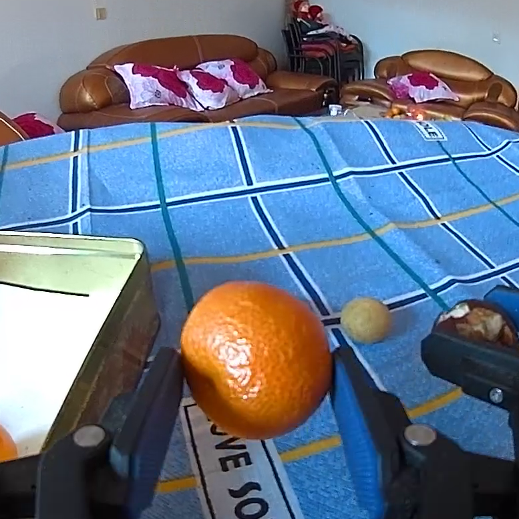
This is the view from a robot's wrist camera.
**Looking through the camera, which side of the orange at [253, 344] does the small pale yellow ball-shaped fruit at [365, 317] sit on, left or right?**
right

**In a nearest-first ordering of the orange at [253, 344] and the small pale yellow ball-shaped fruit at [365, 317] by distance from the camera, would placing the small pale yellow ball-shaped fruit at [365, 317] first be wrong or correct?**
wrong

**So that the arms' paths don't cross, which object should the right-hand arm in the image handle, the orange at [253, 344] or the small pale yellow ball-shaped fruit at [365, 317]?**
the small pale yellow ball-shaped fruit

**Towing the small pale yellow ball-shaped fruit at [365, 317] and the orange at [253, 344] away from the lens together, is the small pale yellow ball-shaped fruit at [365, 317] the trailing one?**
no

